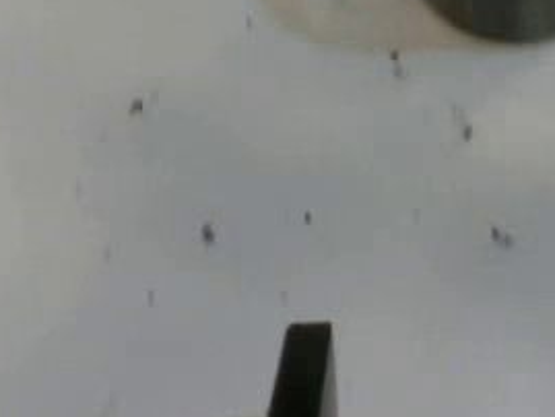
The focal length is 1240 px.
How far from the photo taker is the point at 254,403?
34.5cm

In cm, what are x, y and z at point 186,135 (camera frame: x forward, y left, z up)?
(38.1, 2.7, 2.2)

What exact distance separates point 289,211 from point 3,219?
85 millimetres

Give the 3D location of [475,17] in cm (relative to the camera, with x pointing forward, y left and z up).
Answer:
(37.1, -6.0, 5.8)

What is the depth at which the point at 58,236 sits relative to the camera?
373 mm

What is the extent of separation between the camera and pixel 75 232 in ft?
1.221

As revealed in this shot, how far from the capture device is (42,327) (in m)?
0.362

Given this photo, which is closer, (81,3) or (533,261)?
(533,261)

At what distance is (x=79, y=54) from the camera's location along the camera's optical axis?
0.397m

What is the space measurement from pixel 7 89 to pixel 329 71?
0.329 feet

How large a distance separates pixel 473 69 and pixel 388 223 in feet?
0.188

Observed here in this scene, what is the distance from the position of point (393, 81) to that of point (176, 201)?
7.5cm

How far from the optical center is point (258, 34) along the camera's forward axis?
0.392 meters

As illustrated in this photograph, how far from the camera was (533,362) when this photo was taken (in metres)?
0.338

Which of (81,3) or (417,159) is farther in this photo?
(81,3)

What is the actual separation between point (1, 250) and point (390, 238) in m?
0.114

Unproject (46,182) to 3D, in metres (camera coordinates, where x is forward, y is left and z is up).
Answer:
(0.380, 0.069, 0.008)

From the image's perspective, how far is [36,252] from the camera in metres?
0.371

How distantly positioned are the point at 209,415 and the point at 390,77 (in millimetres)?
116

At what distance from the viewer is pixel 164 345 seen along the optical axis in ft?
1.163

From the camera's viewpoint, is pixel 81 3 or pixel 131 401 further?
pixel 81 3
